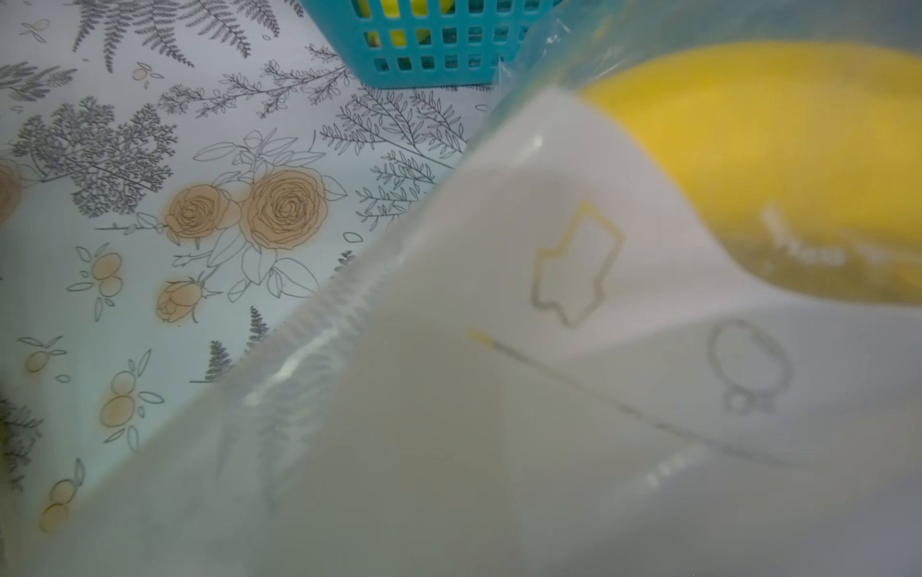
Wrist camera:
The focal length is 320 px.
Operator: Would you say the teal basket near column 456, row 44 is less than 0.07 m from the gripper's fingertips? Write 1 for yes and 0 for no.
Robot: 0
